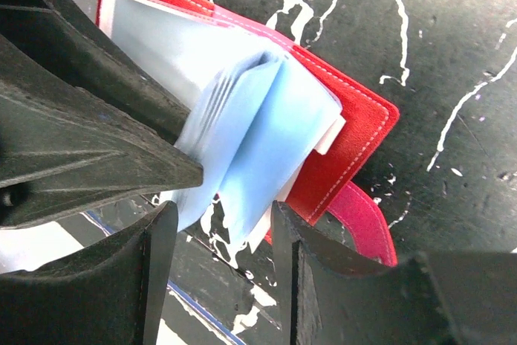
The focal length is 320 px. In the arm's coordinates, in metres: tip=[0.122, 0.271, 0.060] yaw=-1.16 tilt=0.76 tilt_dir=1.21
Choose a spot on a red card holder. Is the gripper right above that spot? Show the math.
Red card holder: pixel (322, 192)
Going straight down, the gripper lands at: (245, 192)
Error right in the picture ~ 0.033 m
Error up in the picture ~ 0.001 m
Picture right, in the arm's axes = (cos(yaw), sin(yaw)) = (cos(-1.16), sin(-1.16)) = (0.399, -0.917)
Picture up, in the arm's axes = (-sin(yaw), cos(yaw)) = (0.917, 0.399)
Move = error right * picture right + error up * picture up = 0.033 * (0.399, -0.917) + 0.001 * (0.917, 0.399) = (0.014, -0.030) m
Goal = tip + move = (0.122, 0.271) + (0.014, -0.030) = (0.136, 0.241) m
Length of the move = sqrt(0.014**2 + (-0.030)**2) = 0.033 m
Lined up (within 0.02 m)? 0.033 >= 0.02, so no
